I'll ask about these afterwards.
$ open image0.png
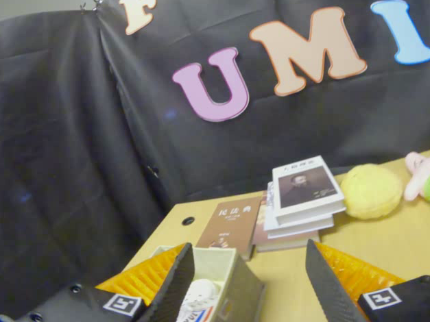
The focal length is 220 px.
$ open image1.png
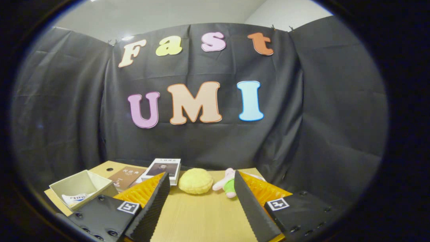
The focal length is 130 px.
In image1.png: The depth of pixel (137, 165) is 91.8 cm.
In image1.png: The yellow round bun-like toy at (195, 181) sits 52.1 cm from the camera.
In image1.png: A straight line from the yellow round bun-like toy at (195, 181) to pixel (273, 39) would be 140.3 cm long.
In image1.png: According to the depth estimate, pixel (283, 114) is 90.6 cm from the camera.
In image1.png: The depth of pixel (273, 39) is 89.1 cm.
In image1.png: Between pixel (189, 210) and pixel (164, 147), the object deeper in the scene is pixel (164, 147).
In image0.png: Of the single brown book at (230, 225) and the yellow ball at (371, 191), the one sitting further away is the single brown book.
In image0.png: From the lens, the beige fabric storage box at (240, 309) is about 29.6 cm away.
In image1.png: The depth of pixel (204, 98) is 91.2 cm.
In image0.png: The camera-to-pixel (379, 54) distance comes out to 55.9 cm.
